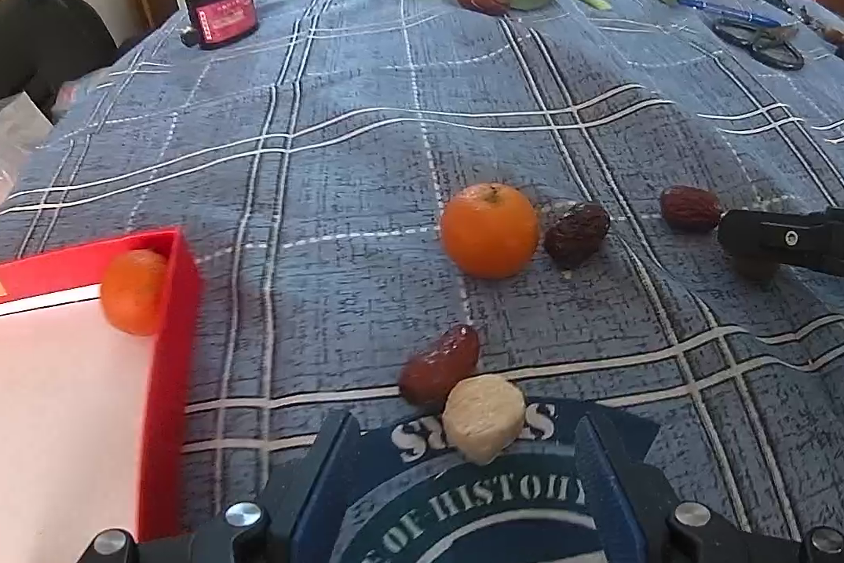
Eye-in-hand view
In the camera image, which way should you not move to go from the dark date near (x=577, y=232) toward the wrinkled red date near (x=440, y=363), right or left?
Right
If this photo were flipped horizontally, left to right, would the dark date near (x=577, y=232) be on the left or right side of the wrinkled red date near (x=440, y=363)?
Left
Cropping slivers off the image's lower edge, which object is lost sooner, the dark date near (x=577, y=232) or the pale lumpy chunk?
The pale lumpy chunk
